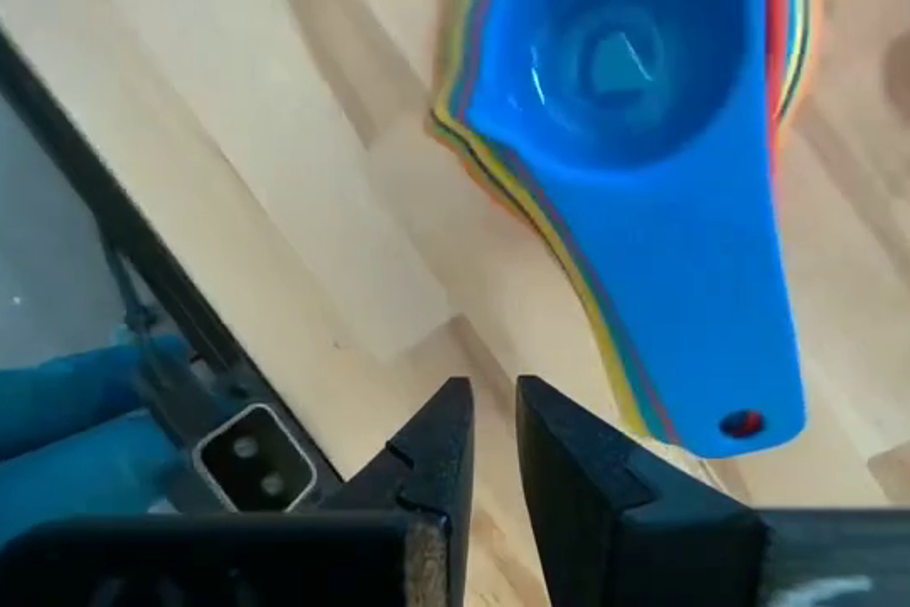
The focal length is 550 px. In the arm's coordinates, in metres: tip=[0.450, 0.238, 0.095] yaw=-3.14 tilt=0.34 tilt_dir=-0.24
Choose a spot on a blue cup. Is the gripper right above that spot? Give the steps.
Blue cup: at (622, 85)
Where the gripper would land: (565, 285)
Offset right in the image ~ 0.017 m
Offset up in the image ~ 0.061 m
Image right, in the arm's axes = (cos(yaw), sin(yaw)) = (cos(-3.14), sin(-3.14)) = (-1.000, -0.002)
Image up, in the arm's axes = (-sin(yaw), cos(yaw)) = (0.002, -1.000)
Move = offset right * image right + offset up * image up = 0.017 * (-1.000, -0.002) + 0.061 * (0.002, -1.000) = (-0.017, -0.061) m
Goal = tip + move = (0.450, 0.238) + (-0.017, -0.061) = (0.433, 0.177) m
Distance to move = sqrt((-0.017)**2 + (-0.061)**2) = 0.063 m
Lined up (within 0.02 m)? 0.063 >= 0.02, so no
